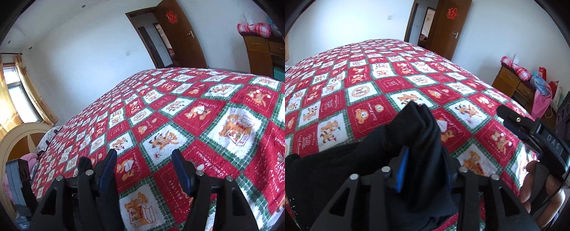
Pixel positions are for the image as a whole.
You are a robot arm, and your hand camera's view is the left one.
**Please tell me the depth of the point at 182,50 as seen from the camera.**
The point at 182,50 has a depth from the camera of 210.6 cm.

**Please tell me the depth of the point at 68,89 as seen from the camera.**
The point at 68,89 has a depth from the camera of 191.4 cm.

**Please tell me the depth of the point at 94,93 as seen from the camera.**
The point at 94,93 has a depth from the camera of 215.2 cm.

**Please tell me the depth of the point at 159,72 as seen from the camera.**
The point at 159,72 has a depth from the camera of 83.0 cm.

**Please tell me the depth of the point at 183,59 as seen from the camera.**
The point at 183,59 has a depth from the camera of 236.0 cm.

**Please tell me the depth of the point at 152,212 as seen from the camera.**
The point at 152,212 has a depth from the camera of 11.3 cm.

